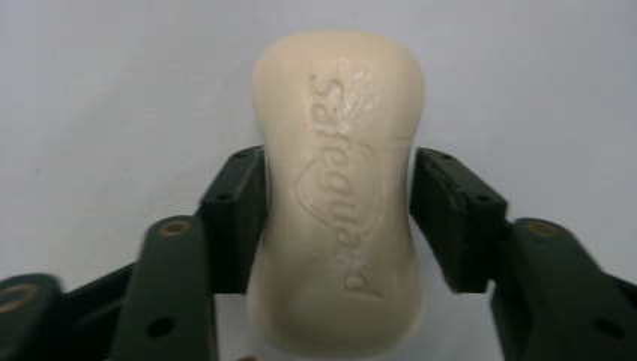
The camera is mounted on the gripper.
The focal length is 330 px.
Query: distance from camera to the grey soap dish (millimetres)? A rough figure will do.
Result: I can't find the grey soap dish in this picture.
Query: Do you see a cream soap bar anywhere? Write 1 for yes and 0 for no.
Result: 1
